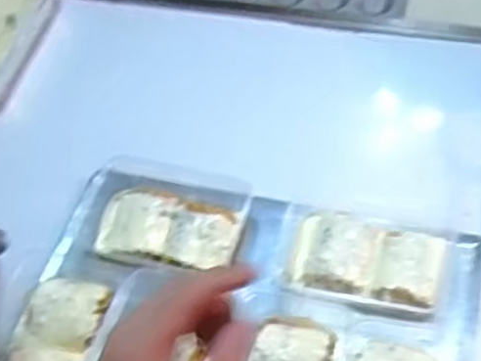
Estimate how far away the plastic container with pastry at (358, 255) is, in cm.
69.8
